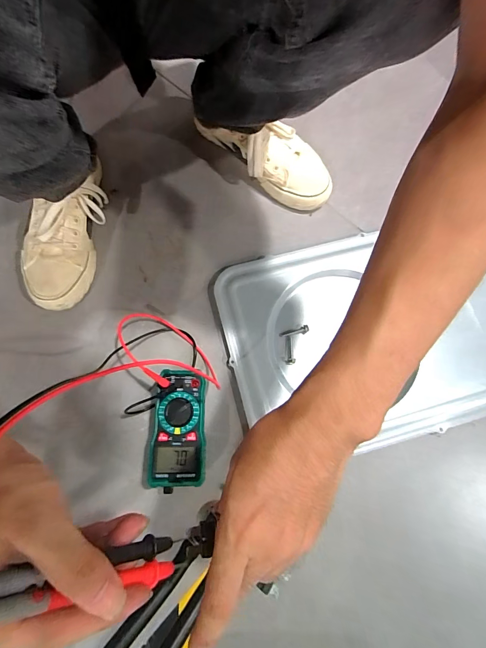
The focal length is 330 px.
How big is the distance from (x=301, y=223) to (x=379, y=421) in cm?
38.2

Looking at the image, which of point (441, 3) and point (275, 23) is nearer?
point (441, 3)

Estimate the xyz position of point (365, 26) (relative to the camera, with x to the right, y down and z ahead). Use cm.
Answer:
(7.2, -17.4, 19.0)

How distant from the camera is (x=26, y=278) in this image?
0.45m

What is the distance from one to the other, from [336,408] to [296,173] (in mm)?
410

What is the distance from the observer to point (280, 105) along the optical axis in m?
0.33

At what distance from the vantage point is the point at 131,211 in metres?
0.52

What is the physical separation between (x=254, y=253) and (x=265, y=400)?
0.22 meters

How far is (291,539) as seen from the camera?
193 mm

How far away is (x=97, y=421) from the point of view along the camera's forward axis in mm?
430

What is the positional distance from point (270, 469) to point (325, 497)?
4.1cm

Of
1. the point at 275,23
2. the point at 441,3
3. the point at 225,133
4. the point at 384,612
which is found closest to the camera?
the point at 441,3

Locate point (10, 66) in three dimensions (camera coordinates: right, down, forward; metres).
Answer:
(-0.110, -0.122, 0.154)

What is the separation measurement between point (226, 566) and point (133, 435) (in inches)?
11.09

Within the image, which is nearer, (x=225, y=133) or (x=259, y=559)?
(x=259, y=559)

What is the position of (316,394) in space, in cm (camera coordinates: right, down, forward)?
(4.5, 4.3, 19.9)

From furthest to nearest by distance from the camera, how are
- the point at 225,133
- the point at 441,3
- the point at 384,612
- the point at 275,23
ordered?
the point at 225,133
the point at 384,612
the point at 275,23
the point at 441,3

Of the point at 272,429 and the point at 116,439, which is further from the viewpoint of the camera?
the point at 116,439

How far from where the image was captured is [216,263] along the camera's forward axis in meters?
0.50

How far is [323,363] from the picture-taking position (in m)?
0.21

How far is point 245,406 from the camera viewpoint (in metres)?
0.43

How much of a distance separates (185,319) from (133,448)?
7.29 inches

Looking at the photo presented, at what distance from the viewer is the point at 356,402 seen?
0.20 m
